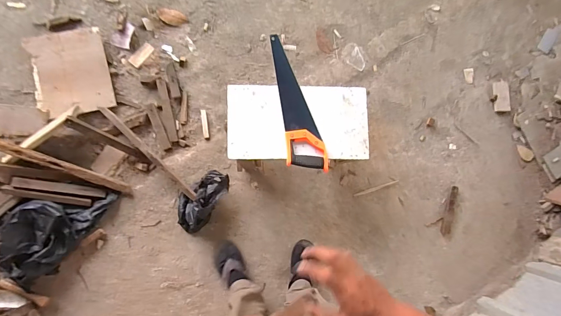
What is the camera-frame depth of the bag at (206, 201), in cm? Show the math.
Opposite edges: (218, 170), (181, 227)
Real span parallel to the image plane ≈ 23.4 cm
Span in the image = sqrt((218 - 181)^2 + (227 - 170)^2) = 68 px
Focal length ≈ 320 px
Depth = focal length * real span / span in the image = 320 * 23.4 / 68 = 110.1 cm
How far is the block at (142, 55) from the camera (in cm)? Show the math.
Opposite edges: (151, 44), (132, 65)
Real span parallel to the image plane ≈ 10.2 cm
Span in the image = sqrt((151 - 132)^2 + (65 - 44)^2) = 28 px
Depth = focal length * real span / span in the image = 320 * 10.2 / 28 = 116.6 cm
